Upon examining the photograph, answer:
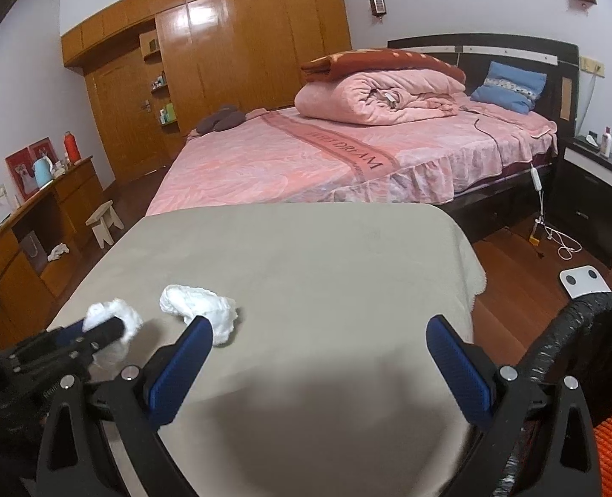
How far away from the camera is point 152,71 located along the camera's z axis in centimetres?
218.4

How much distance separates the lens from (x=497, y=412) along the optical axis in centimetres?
4.5

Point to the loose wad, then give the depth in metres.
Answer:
[200,304], 0.204 metres

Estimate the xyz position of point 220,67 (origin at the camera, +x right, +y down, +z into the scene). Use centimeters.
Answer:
(-100.4, -204.8, 232.2)

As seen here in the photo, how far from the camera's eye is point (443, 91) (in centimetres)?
91.9

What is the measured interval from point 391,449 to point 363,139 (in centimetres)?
84.4

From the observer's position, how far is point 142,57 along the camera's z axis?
219.4 cm

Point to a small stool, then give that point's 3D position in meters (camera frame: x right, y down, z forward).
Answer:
(104, 221), at (-1.572, -0.203, 1.575)

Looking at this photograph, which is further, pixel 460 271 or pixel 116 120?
pixel 116 120

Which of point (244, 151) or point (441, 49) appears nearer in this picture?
point (244, 151)

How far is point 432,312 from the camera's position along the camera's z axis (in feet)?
0.644

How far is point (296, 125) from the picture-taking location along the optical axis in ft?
3.710

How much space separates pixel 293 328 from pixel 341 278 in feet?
0.227

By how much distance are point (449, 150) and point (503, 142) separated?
0.336 m

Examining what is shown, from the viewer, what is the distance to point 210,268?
11.72 inches

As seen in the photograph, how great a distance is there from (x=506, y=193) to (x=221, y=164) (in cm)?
112.6

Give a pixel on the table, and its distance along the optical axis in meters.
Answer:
(319, 257), 0.277 meters

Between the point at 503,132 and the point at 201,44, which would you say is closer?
the point at 503,132

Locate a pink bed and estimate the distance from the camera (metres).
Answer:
(319, 159), 0.708 metres

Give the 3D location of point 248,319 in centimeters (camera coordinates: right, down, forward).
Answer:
(-5.3, 6.4, 22.8)

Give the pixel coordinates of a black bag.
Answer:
(596, 334)

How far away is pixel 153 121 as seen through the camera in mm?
2751

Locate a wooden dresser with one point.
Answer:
(42, 223)
